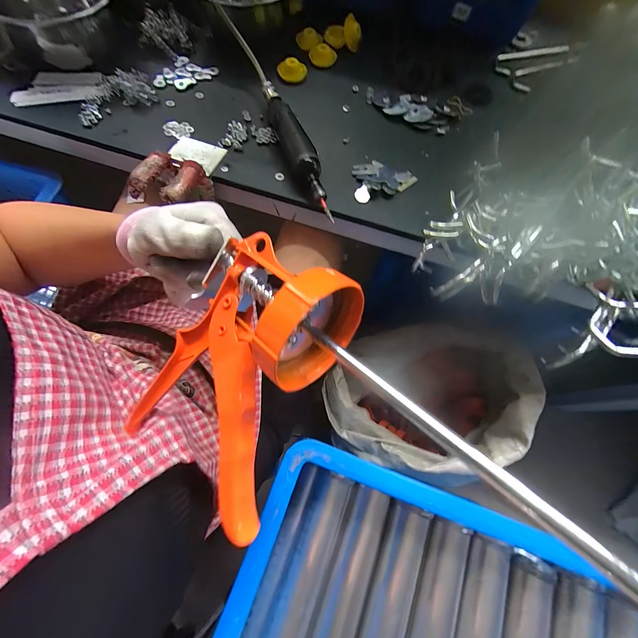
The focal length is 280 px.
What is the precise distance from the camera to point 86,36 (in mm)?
458

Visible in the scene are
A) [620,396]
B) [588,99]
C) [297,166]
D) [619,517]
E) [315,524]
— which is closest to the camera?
[297,166]

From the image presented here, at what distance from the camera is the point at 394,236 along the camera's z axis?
400 mm

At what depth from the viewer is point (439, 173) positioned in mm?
412

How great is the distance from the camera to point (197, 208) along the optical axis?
200 mm

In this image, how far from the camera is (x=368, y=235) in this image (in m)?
0.412

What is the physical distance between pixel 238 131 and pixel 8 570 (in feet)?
1.641

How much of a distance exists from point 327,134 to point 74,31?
1.474 ft

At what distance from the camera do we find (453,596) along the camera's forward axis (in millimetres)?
377

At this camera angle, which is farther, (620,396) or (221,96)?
(620,396)

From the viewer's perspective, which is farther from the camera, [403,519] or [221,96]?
[221,96]

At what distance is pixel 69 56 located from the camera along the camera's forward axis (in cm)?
44.2

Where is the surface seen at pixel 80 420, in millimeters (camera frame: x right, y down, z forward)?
(-156, 67, 182)

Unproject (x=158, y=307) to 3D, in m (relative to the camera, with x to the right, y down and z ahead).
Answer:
(-0.229, -0.017, 0.396)

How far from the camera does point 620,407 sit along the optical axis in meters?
0.696

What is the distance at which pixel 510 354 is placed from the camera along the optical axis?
1.760 feet

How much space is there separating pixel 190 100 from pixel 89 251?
35.7 centimetres

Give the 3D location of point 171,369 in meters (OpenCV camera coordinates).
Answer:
(-0.103, 0.035, 0.194)

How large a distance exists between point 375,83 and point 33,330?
1.770 feet

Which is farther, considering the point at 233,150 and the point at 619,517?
the point at 619,517

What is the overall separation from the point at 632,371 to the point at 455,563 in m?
0.638

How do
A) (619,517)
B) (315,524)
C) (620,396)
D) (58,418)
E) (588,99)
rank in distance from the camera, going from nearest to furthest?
(58,418) < (315,524) < (588,99) < (620,396) < (619,517)

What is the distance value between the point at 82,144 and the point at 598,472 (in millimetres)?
1496
